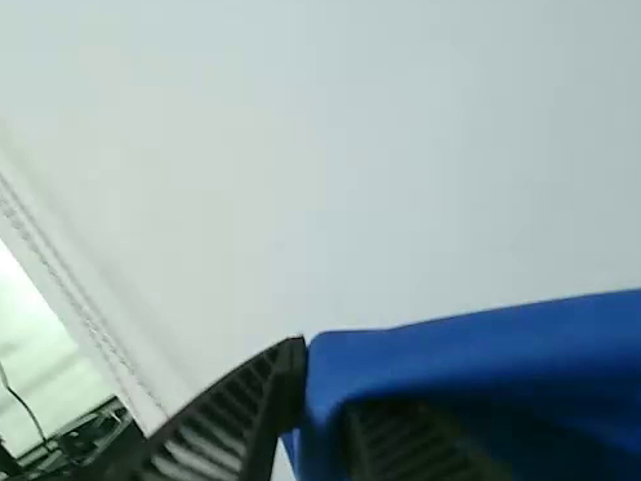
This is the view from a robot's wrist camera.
Question: Which of these is closer to the viewer: the surface at column 114, row 186 or the surface at column 636, row 93?
Answer: The surface at column 636, row 93.

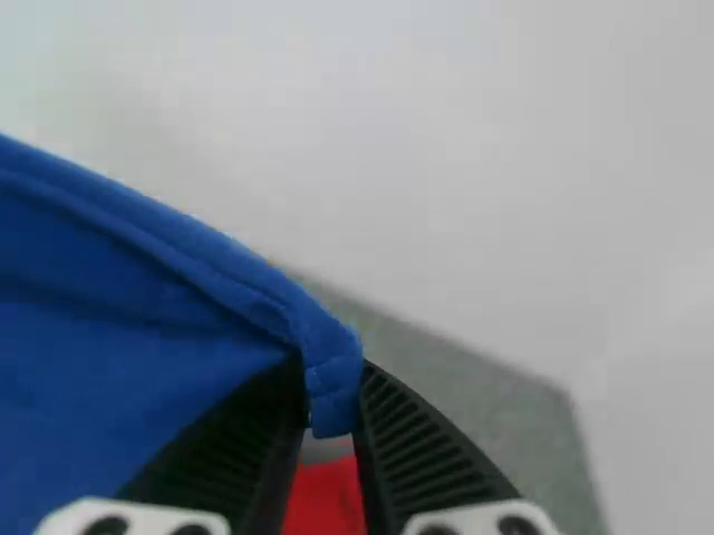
Question: Which of these is closer to the viewer: the surface at column 464, row 83 or the surface at column 563, row 347?
Answer: The surface at column 464, row 83.

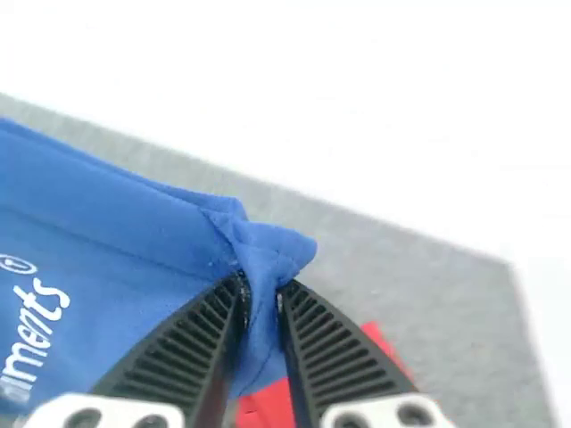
Question: Which of these is closer to the viewer: the surface at column 523, row 319 or the surface at column 221, row 33?
Answer: The surface at column 221, row 33.

